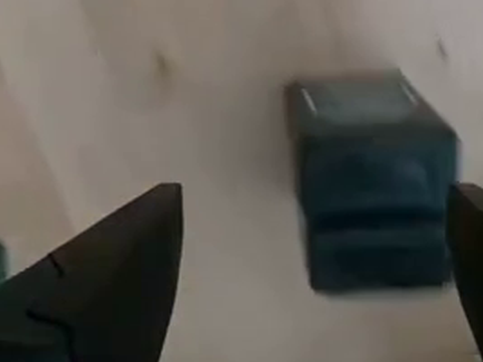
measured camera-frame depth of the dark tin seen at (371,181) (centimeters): 20.5
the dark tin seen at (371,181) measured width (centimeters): 5.6
